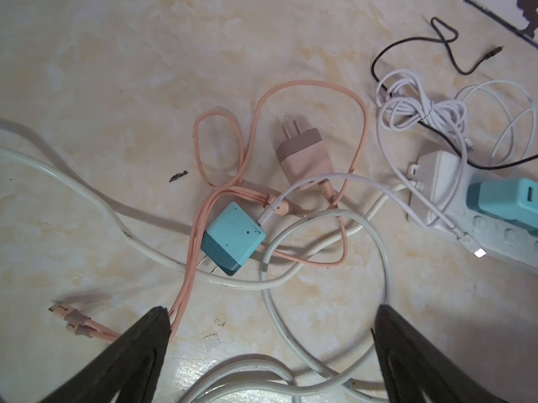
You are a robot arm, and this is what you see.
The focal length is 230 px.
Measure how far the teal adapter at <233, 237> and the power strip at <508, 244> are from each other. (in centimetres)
Approximately 28.8 centimeters
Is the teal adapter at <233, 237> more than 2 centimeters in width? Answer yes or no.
Yes
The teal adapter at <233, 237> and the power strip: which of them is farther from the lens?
The power strip
